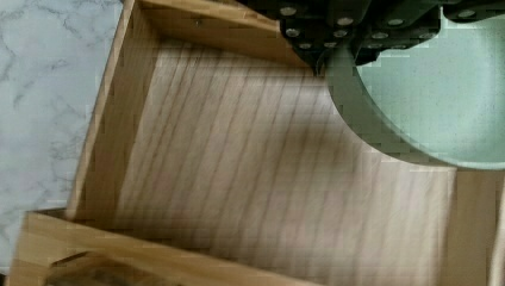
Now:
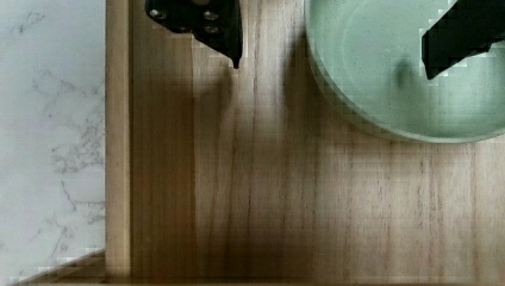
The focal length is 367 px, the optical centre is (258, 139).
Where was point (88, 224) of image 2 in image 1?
[61, 191]
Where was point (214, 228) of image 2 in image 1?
[126, 212]
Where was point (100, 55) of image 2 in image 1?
[94, 96]
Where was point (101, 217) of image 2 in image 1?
[69, 189]
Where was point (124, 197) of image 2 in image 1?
[79, 188]
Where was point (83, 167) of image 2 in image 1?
[67, 158]
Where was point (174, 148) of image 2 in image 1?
[113, 168]
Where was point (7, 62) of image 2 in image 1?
[39, 84]
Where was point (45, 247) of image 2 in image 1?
[32, 197]
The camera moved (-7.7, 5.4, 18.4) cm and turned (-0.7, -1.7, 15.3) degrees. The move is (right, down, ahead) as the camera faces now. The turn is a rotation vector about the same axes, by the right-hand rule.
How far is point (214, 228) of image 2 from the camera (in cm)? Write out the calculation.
Same point in image 1: (126, 212)
Lens distortion: small
With the camera's turn undone = (126, 212) rotated by (0.7, 1.7, -15.3) degrees = (161, 237)
Parallax in x = 161 - 214 = -53 px
Pixels from centre = 161 - 258 = -97 px
Depth = (focal length * move right - pixels from centre * move ahead) / parallax = (367 * (-7.7) - (-97) * 18.4) / (-53) = (-2825.9 - (-1784.8)) / (-53) = -1041.1 / (-53) = 19.6 cm
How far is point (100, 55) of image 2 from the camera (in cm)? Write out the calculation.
Same point in image 1: (94, 96)
Lens distortion: small
With the camera's turn undone = (94, 96) rotated by (0.7, 1.7, -15.3) degrees = (101, 135)
Parallax in y = 135 - 55 = 80 px
Pixels from centre = 135 - 139 = -4 px
Depth = (focal length * move down - pixels from centre * move ahead) / parallax = (367 * 5.4 - (-4) * 18.4) / 80 = (1981.8 - (-73.6)) / 80 = 2055.4 / 80 = 25.7 cm
